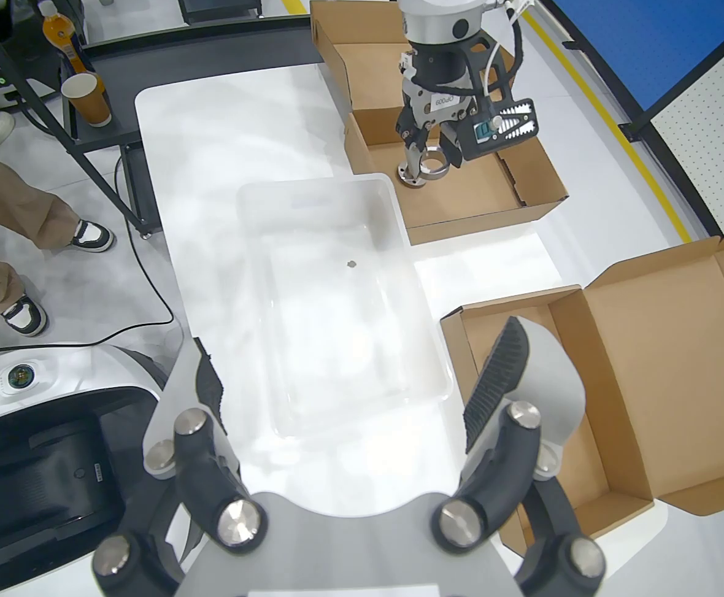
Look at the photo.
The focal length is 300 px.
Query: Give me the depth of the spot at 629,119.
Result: 1518 mm
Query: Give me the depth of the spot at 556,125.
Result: 1434 mm
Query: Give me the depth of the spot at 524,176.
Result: 526 mm
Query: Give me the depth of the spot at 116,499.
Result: 602 mm
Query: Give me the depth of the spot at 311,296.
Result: 423 mm
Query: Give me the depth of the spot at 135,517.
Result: 66 mm
